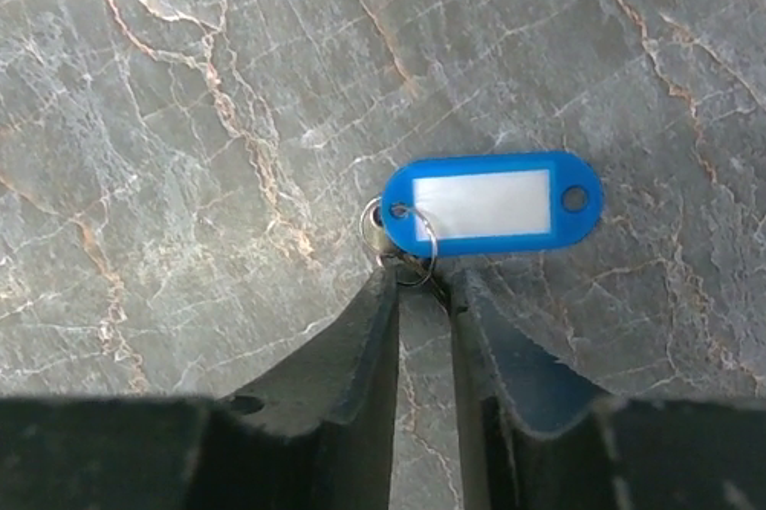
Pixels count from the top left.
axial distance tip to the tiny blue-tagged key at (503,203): 0.8 cm
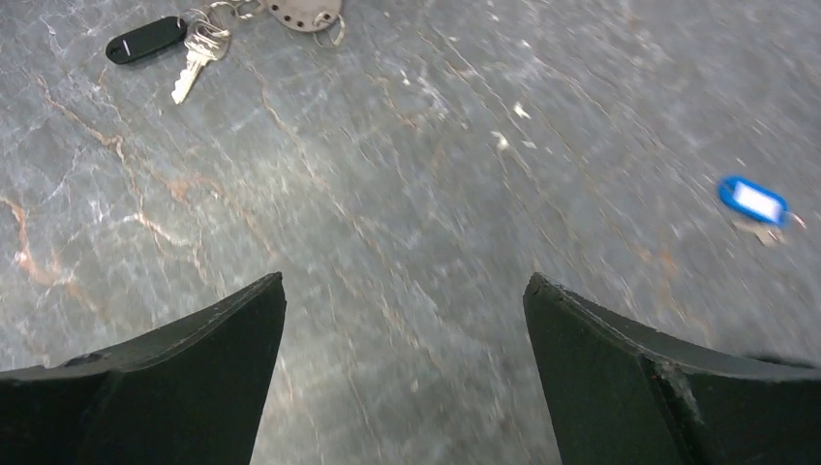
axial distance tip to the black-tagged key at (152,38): 16.6 cm
